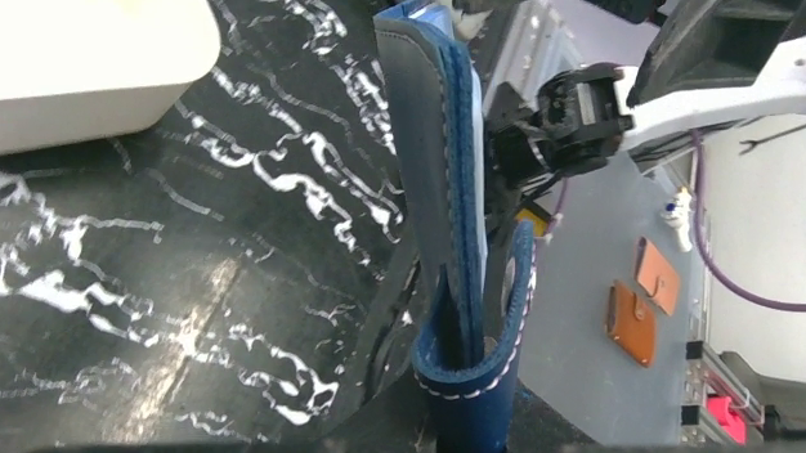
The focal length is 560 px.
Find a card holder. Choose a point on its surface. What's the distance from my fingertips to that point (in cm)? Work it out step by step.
Where the fingertips would meet: at (462, 344), depth ≈ 14.9 cm
Card holder: at (631, 317), depth ≈ 72.4 cm
Ahead = object depth - fingertip depth = 72.4 - 14.9 = 57.5 cm
Right of the fingertips ≈ 21.1 cm
Down from the fingertips ≈ 3.3 cm
Total distance = √(ahead² + right² + down²) = √(57.5² + 21.1² + 3.3²) = 61.3 cm
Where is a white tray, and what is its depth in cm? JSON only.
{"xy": [77, 44], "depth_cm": 32.7}
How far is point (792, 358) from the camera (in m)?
2.325
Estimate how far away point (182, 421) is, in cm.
32.9
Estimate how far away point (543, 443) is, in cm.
7.7
